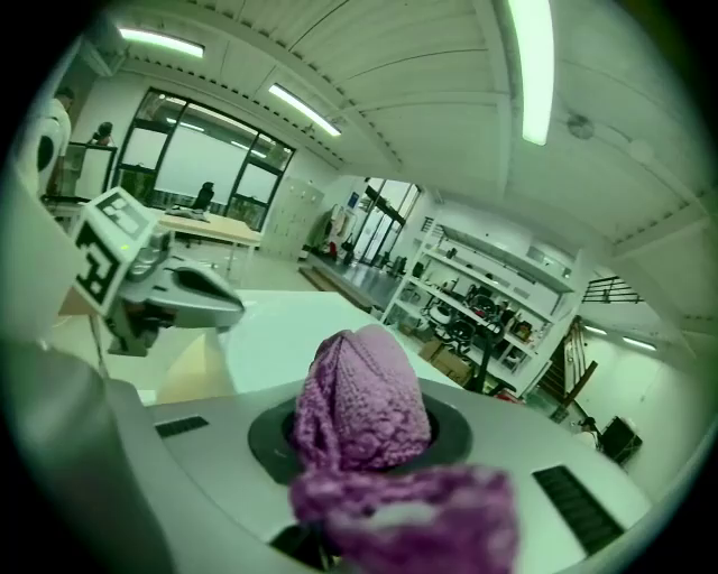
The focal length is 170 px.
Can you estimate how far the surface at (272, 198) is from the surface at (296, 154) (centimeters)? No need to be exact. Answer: 119 centimeters
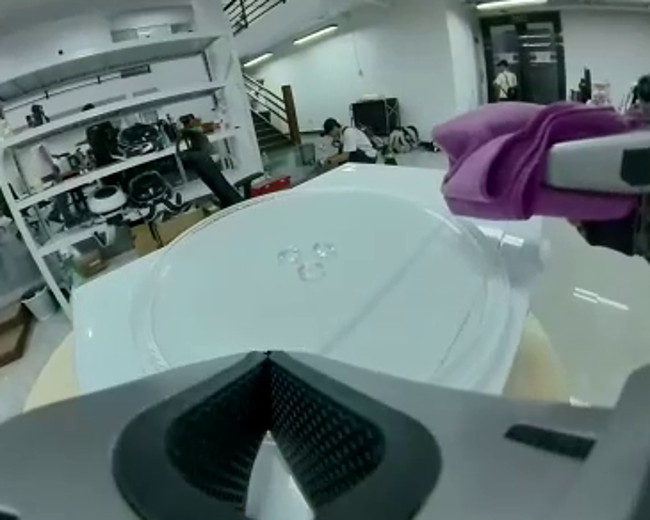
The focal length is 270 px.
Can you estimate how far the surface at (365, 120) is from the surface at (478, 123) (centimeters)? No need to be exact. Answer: 536 centimeters
